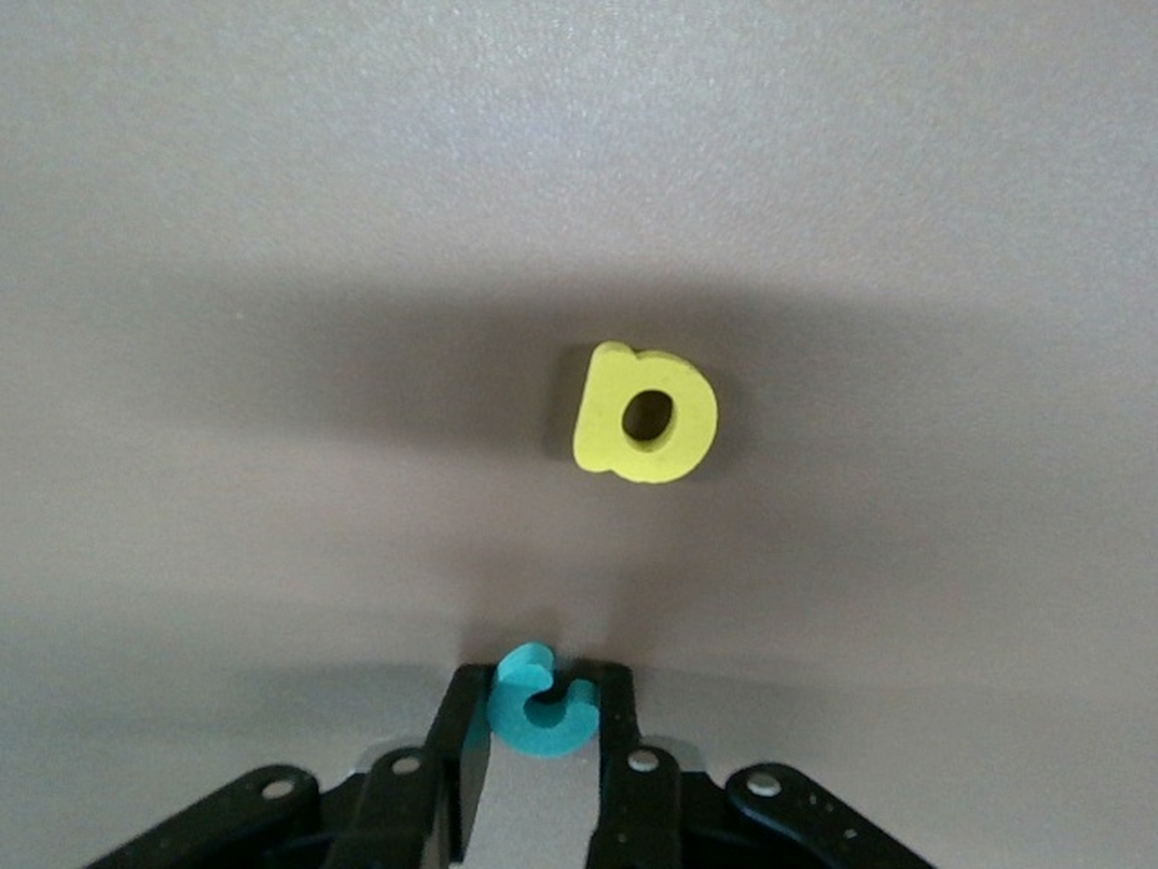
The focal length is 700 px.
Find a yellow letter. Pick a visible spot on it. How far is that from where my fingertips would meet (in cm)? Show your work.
Where the fingertips would meet: at (540, 707), depth ≈ 16.4 cm
Yellow letter: at (621, 372), depth ≈ 12.7 cm
Forward = object depth - fingertip depth = 12.7 - 16.4 = -3.7 cm
Right of the fingertips ≈ 1.7 cm
Down from the fingertips ≈ -7.5 cm
Distance = √(forward² + right² + down²) = √((-3.7)² + 1.7² + (-7.5)²) = 8.5 cm
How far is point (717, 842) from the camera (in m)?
0.105
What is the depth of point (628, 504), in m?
0.143
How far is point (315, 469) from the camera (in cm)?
14.0
